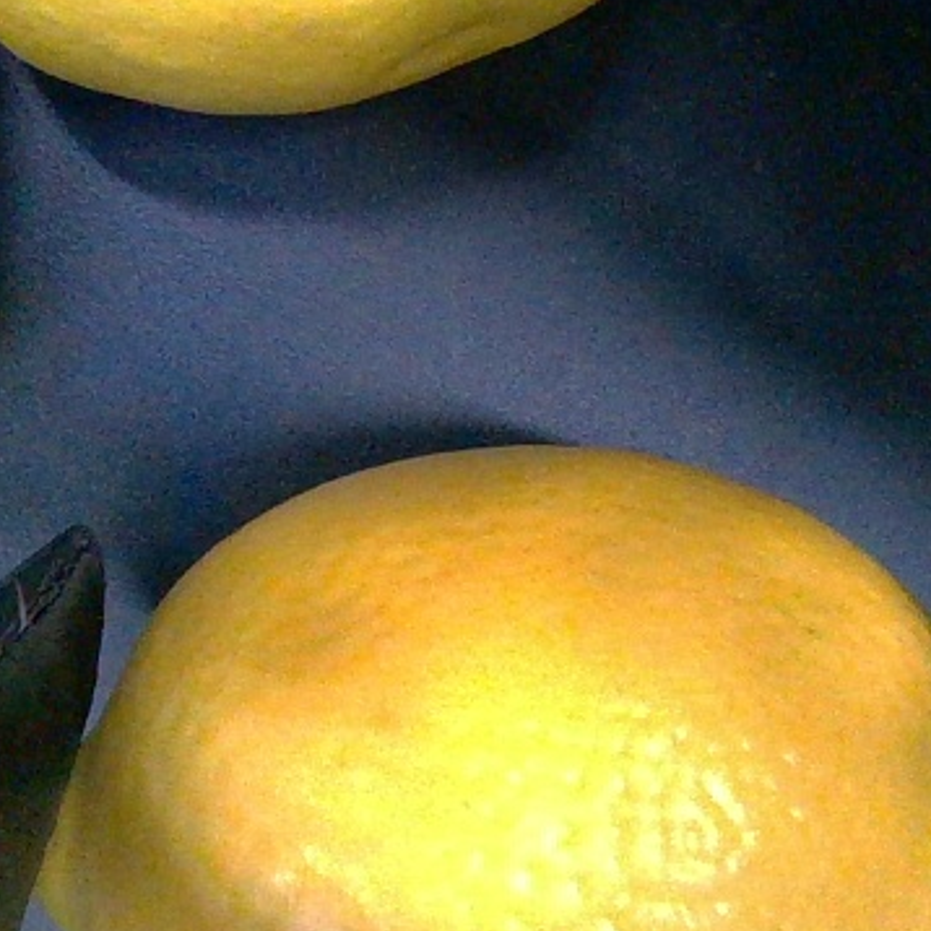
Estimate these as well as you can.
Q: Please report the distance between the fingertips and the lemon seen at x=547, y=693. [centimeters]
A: 3 cm
